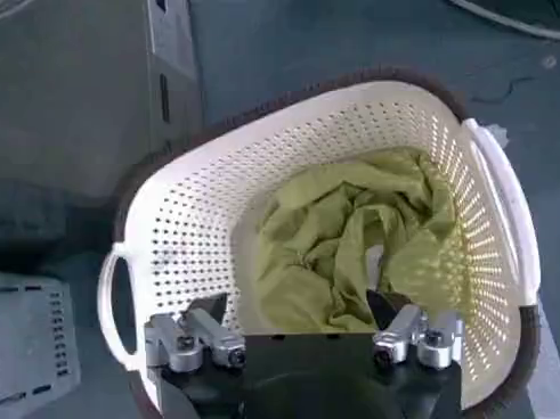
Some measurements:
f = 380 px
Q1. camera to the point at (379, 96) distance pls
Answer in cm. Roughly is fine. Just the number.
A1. 39

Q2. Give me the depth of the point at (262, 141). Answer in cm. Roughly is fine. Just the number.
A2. 47

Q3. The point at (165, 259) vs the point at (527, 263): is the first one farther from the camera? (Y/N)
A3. Y

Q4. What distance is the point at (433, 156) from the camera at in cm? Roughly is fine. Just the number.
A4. 47

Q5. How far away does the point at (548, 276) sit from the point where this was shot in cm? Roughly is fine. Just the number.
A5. 50

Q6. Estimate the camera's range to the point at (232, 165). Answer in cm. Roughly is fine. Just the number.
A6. 50

